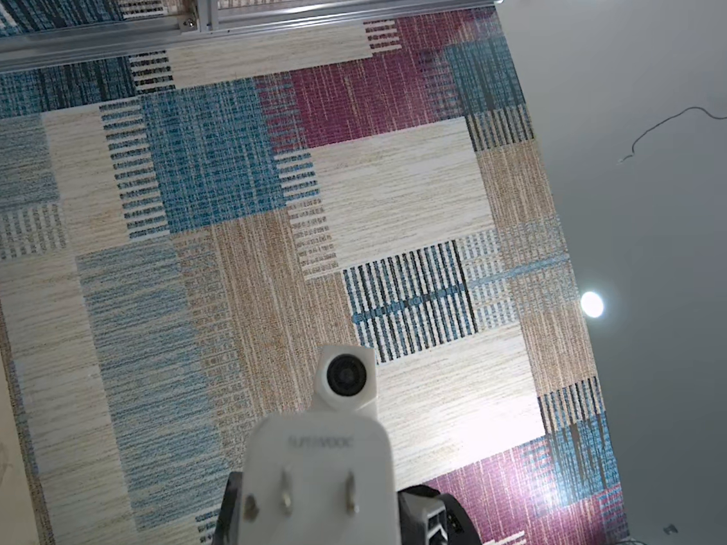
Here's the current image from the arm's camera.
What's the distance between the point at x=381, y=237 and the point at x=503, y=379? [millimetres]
326mm
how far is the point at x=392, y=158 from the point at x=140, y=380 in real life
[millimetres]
536mm
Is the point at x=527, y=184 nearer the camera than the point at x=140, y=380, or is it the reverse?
the point at x=140, y=380
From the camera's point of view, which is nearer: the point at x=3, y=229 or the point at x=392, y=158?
the point at x=3, y=229
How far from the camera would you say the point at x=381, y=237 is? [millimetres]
752mm
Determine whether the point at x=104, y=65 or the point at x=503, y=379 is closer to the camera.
the point at x=104, y=65
